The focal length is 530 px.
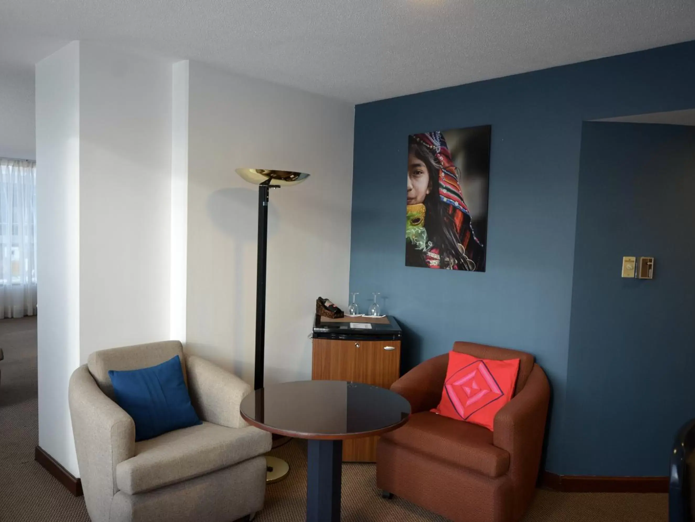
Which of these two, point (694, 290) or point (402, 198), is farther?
point (402, 198)

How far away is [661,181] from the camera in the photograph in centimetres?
320

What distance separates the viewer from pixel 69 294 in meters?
2.98

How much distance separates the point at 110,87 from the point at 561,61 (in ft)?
8.42

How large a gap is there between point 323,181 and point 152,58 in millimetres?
1483

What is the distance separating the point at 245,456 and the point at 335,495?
1.79 feet

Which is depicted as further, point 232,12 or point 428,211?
point 428,211

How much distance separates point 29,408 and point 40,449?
1163mm

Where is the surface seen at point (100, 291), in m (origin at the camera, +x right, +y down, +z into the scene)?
(-1.40, 0.17, 2.99)

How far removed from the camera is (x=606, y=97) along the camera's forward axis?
3.04 m

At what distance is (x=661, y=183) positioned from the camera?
3.20 m

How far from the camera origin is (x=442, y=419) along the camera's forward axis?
121 inches

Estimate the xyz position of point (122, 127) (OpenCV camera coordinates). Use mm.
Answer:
(-1292, -763, 3022)

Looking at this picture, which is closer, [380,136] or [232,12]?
[232,12]

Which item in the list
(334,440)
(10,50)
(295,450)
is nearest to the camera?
(334,440)

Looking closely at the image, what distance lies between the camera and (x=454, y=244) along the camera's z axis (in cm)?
369

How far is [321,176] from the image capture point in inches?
160

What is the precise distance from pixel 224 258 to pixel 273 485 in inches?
55.8

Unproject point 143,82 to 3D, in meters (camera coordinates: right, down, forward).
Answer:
(-1.20, -1.05, 3.11)

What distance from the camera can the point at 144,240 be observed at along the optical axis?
318 cm

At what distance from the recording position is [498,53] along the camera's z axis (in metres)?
2.95

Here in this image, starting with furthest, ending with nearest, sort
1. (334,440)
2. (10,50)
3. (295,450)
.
(295,450), (10,50), (334,440)

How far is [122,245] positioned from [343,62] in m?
1.68
